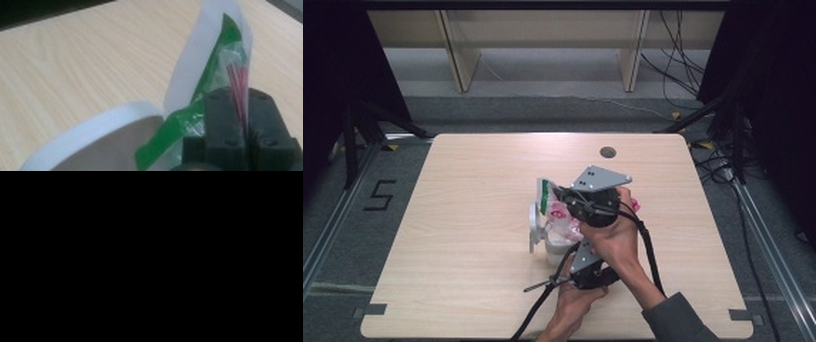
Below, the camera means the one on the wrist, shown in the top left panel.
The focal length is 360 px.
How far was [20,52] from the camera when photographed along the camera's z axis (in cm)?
45.9

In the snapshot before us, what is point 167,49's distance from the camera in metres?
0.472

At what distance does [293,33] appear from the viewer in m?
0.509

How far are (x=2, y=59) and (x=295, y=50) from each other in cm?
37.2

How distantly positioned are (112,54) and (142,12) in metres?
0.104

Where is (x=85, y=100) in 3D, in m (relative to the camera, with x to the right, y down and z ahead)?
(-0.069, 0.016, 0.401)

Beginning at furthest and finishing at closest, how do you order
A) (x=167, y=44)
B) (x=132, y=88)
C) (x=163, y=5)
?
1. (x=163, y=5)
2. (x=167, y=44)
3. (x=132, y=88)

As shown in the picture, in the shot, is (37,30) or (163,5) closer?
(37,30)

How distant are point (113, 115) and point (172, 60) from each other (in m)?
0.315

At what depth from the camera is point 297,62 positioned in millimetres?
462

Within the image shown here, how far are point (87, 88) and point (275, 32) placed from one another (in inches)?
10.99

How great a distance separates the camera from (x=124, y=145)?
0.500 feet

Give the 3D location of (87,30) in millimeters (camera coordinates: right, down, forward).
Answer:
(-82, -72, 496)

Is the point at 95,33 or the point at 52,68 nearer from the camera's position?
the point at 52,68

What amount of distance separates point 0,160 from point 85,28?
0.214 m

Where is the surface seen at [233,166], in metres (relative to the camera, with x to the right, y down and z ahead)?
(0.018, 0.018, 0.078)

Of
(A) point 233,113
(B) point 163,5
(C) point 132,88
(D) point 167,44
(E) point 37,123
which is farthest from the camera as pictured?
(B) point 163,5

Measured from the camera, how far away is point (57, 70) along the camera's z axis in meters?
0.436

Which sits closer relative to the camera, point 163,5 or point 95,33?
point 95,33

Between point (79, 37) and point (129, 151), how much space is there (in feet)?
1.134

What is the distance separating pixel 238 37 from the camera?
13.3cm

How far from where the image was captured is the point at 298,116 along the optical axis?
0.389 metres

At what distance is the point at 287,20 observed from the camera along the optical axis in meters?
0.533
